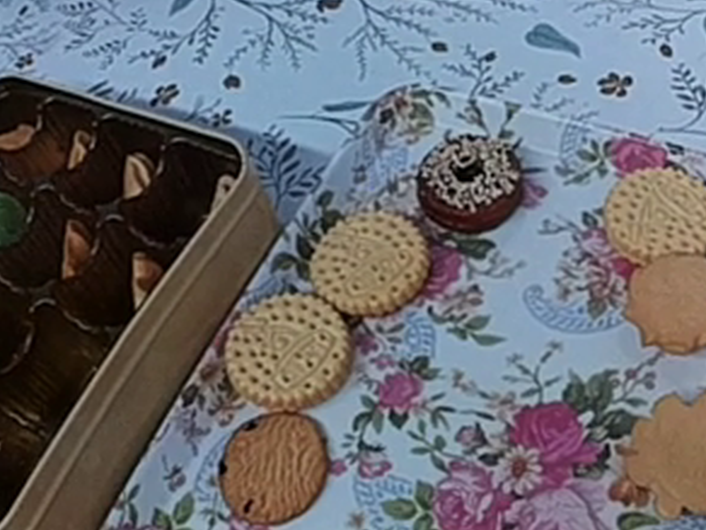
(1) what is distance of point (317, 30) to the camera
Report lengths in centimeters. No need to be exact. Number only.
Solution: 44
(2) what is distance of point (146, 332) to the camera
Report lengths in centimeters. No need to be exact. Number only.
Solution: 29
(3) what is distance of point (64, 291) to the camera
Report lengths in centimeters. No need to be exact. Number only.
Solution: 31
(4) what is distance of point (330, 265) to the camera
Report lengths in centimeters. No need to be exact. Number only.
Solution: 33
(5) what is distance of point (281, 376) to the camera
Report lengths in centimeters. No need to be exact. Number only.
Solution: 30
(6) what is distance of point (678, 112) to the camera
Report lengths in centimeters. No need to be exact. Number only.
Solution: 35
